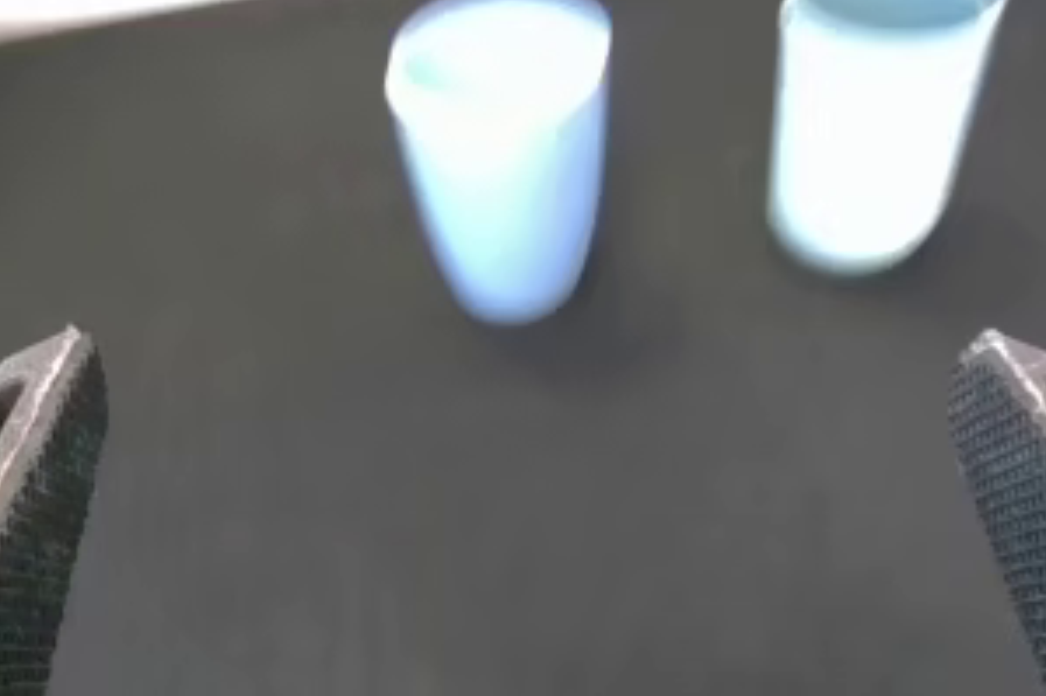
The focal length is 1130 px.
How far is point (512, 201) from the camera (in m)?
0.407
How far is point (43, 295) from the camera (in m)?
0.531
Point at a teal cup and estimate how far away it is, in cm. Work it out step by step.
Pixel: (886, 99)
Edges: (777, 69), (969, 125)
Apparent size = √((969 - 777)² + (125 - 69)²) = 200 px
Real size ≈ 7.1 cm
Distance from the camera = focal length × real size / apparent size = 1130 × 7.1 / 200 = 40.1 cm
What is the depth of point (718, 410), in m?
0.417
